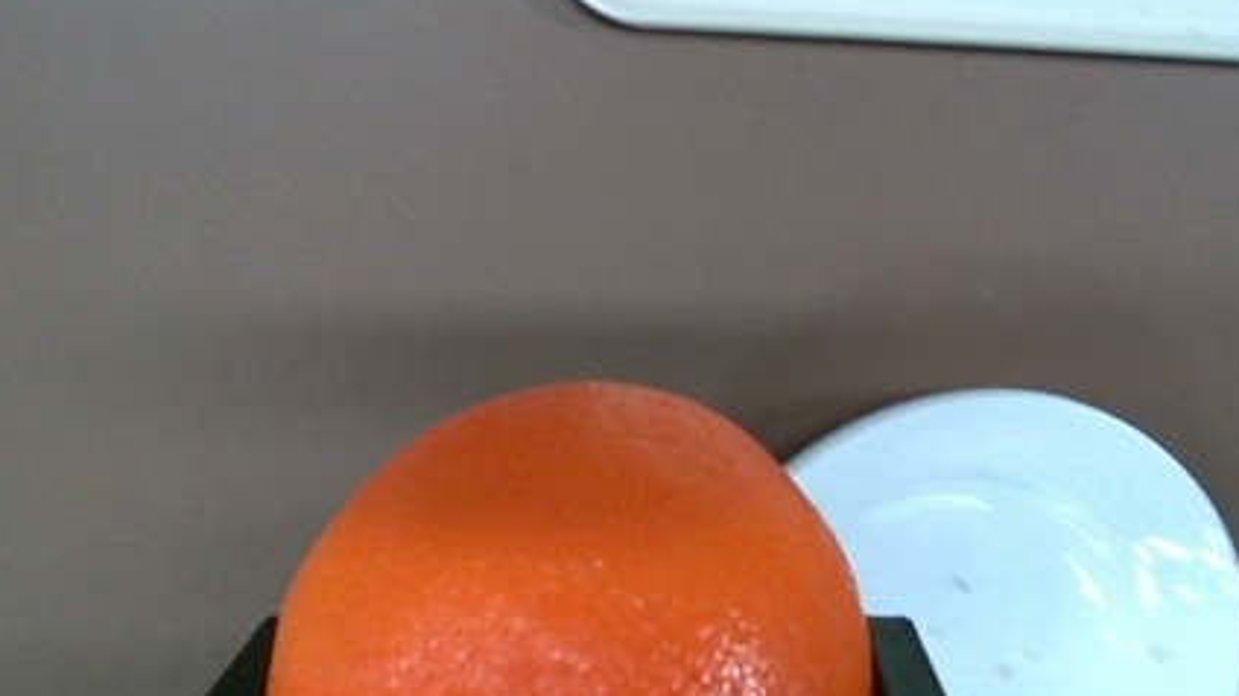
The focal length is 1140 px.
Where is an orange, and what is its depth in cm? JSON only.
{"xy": [568, 688], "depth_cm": 10.7}
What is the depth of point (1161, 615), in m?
0.41
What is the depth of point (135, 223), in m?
0.34
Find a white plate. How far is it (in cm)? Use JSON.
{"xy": [1062, 562], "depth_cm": 41.4}
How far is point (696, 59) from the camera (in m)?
0.37
